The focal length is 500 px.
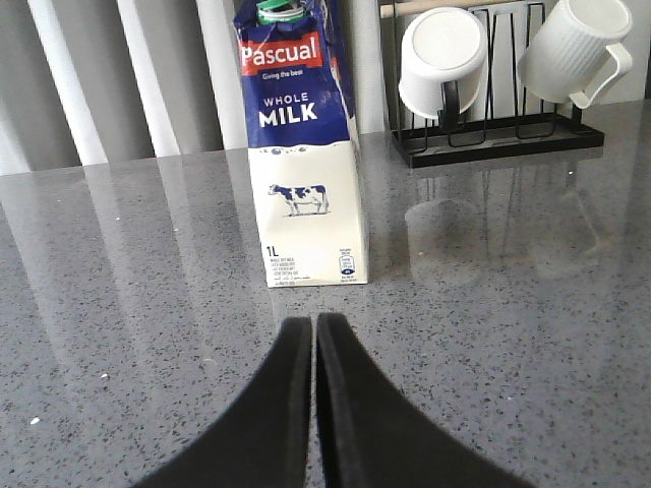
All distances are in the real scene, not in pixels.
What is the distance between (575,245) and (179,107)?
58.2 cm

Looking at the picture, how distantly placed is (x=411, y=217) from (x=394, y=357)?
0.200 metres

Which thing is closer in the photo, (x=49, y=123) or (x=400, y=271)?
(x=400, y=271)

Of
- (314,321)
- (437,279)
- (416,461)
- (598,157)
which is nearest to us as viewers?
(416,461)

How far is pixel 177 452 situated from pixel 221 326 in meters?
0.101

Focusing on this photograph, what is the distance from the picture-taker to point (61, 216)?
574mm

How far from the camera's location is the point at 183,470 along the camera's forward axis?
0.204 ft

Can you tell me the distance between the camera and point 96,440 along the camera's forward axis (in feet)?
0.837

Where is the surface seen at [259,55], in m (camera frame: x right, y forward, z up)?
(-0.039, 0.298, 0.099)

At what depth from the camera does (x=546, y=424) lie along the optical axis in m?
0.232

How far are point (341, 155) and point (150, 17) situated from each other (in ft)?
1.670

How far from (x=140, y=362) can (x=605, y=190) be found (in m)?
0.424

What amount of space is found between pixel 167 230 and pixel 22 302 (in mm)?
142

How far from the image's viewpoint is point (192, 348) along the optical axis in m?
0.316

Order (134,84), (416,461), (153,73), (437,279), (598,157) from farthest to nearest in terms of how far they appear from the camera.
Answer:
1. (134,84)
2. (153,73)
3. (598,157)
4. (437,279)
5. (416,461)

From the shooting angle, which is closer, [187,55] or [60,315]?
[60,315]

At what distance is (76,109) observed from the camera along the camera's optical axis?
0.746m

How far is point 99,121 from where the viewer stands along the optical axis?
75.1 centimetres

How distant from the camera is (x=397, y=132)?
698mm

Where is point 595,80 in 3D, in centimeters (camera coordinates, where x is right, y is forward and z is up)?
(28.7, 53.6, 15.0)

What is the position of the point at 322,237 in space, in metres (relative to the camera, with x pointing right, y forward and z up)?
(-0.002, 0.347, -0.011)

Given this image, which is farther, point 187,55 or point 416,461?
point 187,55

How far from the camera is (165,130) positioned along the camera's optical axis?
758 millimetres
